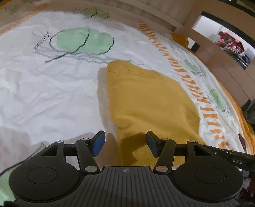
Check whether the distance from the camera to the leaf-print sheet at (46, 95) exceeds 8 centimetres. Return JSON. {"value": true}
Estimate depth: pixel (98, 38). [centimetres] Return JSON. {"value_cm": 39.9}
Need to know the nearer one: pixel (184, 56) or pixel (101, 142). Return JSON. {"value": "pixel (101, 142)"}
How do pixel (211, 25) and pixel (45, 86) compare, which is closer to the camera? Return JSON. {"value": "pixel (45, 86)"}
Between pixel (23, 101) and pixel (188, 87), how much farther out is the latter? [centimetres] Return JSON. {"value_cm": 25.9}
Could you tell me how far apart pixel (23, 101) and pixel (45, 86) really are? [centimetres] Return JSON. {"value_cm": 5.4}
Estimate the distance that separates the leaf-print sheet at (46, 95) and pixel (101, 142). [centimetres] Return JSON. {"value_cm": 14.0}
